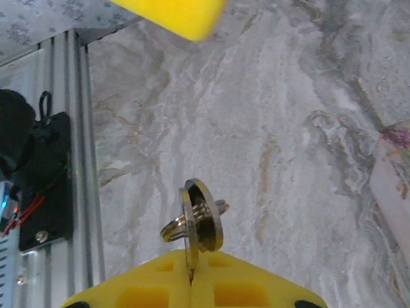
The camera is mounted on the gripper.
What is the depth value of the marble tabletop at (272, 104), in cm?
around 40.4 cm

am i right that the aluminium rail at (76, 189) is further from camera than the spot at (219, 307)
yes

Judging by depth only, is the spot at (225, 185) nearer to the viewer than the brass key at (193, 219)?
no

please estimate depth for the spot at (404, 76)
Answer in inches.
around 14.7 in

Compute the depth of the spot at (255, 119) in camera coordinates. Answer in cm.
around 39.9 cm

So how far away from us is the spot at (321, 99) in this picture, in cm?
around 38.8 cm

